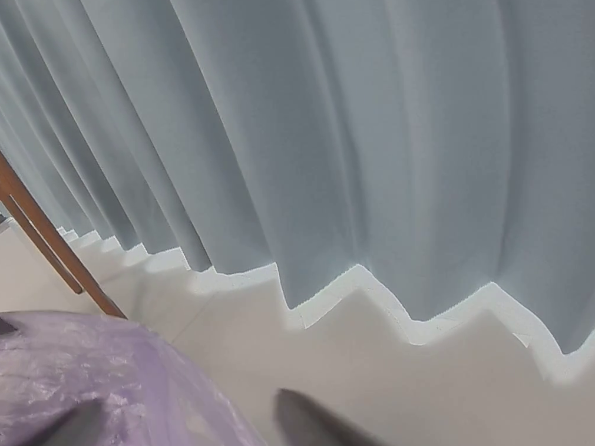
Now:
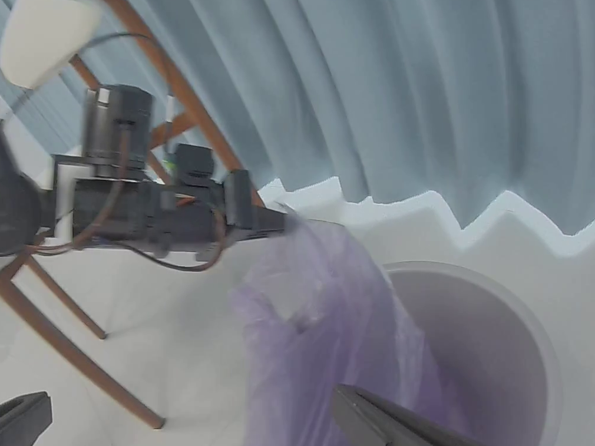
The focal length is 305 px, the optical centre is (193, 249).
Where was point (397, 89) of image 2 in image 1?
[222, 158]
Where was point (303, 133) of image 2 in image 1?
[155, 197]
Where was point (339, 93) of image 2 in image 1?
[162, 162]
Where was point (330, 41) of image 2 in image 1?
[145, 110]
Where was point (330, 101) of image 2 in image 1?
[156, 170]
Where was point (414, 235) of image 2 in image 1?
[248, 310]
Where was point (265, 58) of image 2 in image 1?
[111, 123]
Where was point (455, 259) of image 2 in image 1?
[280, 342]
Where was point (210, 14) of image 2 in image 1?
[62, 79]
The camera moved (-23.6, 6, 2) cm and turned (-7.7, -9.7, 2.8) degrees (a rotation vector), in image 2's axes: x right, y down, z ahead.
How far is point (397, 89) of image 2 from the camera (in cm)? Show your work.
Match in image 1: (222, 158)
Lens distortion: too large to triangulate
Estimated depth ≈ 43.1 cm
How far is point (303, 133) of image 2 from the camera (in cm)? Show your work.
Match in image 1: (155, 197)
Lens distortion: too large to triangulate
Estimated depth ≈ 66.6 cm
